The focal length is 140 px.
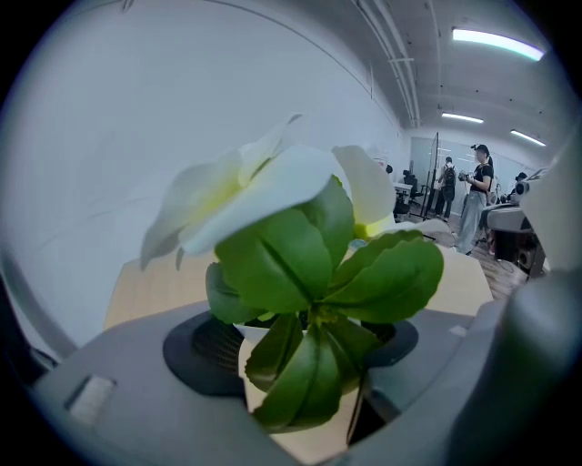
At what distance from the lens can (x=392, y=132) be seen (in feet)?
7.569

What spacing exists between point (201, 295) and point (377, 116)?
285.4cm

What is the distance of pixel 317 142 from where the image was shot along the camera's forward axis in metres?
0.902

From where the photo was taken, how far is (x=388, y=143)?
7.228ft

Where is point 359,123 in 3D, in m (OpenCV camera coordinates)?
(0.768, -1.255, 1.238)

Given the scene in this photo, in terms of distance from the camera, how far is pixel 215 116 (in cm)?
44.2

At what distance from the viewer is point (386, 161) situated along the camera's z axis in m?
1.509

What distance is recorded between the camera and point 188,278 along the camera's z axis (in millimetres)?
315

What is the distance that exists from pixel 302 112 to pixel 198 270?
3.368 ft

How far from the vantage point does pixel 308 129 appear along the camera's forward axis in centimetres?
81.1

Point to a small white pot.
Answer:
[244, 330]

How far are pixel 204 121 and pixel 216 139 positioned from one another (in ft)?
0.319

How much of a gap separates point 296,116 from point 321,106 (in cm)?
34.4

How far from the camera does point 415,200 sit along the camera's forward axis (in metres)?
3.612

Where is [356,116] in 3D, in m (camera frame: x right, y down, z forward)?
(0.692, -1.275, 1.155)

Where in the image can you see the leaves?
[318, 274]
